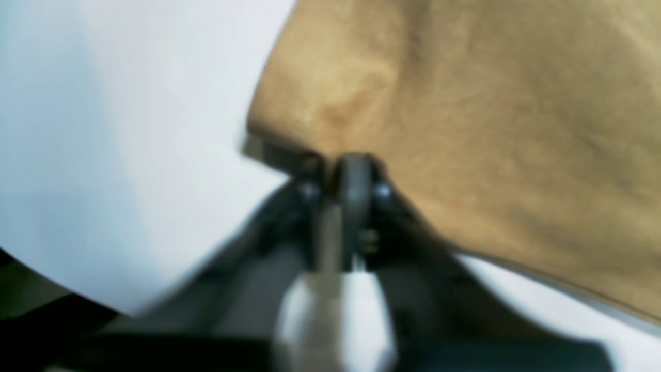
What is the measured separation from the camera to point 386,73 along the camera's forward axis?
110 mm

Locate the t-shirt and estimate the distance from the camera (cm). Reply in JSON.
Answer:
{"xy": [490, 128], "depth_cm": 11.5}

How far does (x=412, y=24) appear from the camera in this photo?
0.359 ft

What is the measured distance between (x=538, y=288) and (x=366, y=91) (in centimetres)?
11.3

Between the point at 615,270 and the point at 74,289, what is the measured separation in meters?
0.245

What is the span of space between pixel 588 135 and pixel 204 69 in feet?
0.522

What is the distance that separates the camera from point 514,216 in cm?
12.0

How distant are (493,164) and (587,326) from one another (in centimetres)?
8.5

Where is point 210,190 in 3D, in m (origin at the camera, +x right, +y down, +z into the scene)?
(-0.055, 0.001, 0.124)

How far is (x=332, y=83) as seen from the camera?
0.106 m

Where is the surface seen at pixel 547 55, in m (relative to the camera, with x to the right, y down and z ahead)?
(0.082, -0.052, 0.108)

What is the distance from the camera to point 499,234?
120mm

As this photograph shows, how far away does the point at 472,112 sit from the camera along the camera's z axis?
0.114 metres

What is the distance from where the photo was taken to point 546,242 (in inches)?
4.71

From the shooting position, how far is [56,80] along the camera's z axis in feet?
0.389
